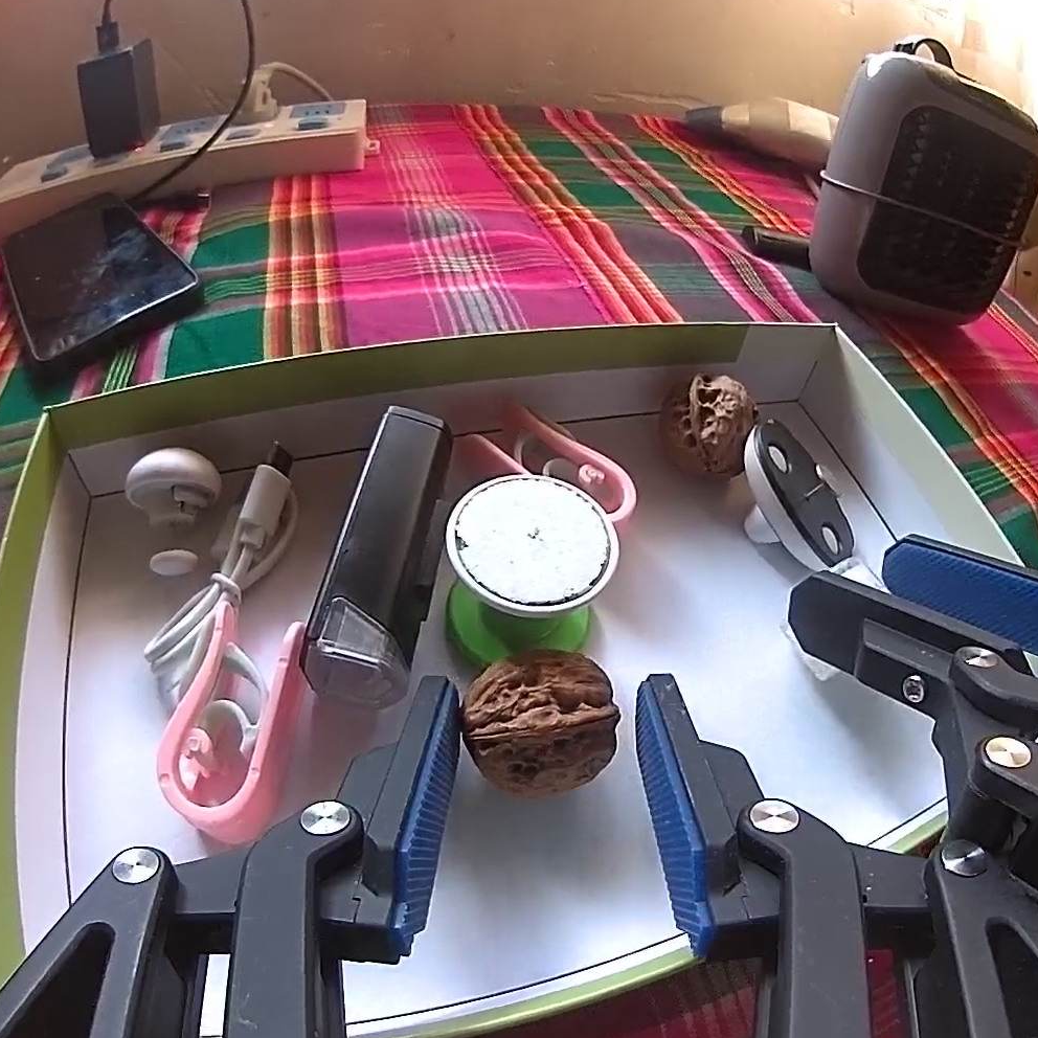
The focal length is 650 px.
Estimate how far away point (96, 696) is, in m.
0.119
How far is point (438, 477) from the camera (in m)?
0.144
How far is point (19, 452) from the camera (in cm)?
16.0
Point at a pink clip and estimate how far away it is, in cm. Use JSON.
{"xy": [218, 789], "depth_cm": 10.5}
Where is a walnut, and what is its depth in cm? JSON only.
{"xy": [543, 718], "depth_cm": 11.1}
